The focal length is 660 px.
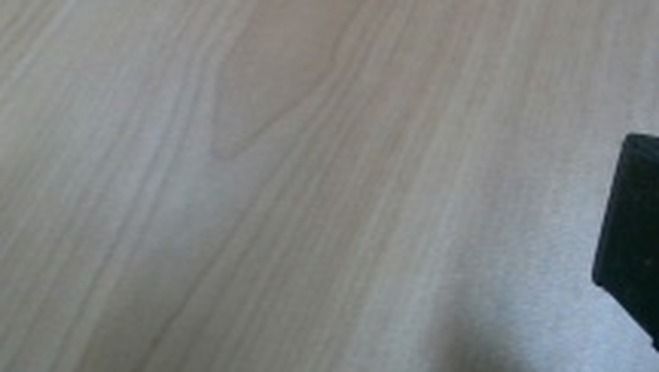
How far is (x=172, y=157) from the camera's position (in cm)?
13.3

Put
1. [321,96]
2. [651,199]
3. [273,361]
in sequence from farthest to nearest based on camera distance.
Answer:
[321,96]
[273,361]
[651,199]

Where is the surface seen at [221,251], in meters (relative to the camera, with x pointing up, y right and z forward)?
(-0.012, -0.021, 0.124)

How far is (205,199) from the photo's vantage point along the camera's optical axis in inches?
5.08

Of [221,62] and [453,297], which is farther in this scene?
[221,62]

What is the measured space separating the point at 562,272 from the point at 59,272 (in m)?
0.092

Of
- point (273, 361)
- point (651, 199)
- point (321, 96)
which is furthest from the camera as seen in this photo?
point (321, 96)

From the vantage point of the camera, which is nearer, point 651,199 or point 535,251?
point 651,199

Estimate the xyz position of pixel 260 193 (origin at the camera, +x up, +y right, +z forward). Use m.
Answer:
(-0.001, -0.014, 0.130)

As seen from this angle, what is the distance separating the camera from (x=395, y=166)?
13.6 cm

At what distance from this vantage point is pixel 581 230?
0.432 ft

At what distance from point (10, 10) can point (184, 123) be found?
57mm

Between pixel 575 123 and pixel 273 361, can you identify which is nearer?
pixel 273 361

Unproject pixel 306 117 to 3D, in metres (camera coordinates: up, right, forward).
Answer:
(0.015, -0.005, 0.140)

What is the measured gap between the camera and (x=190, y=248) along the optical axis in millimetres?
124

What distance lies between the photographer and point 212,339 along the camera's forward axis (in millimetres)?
116

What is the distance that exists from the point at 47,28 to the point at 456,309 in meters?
0.109

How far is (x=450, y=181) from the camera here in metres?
0.135

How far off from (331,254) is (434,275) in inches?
0.74

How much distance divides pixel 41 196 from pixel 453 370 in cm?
8.3

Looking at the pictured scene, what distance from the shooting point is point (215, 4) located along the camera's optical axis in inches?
6.05

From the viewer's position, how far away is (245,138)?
13.6 cm
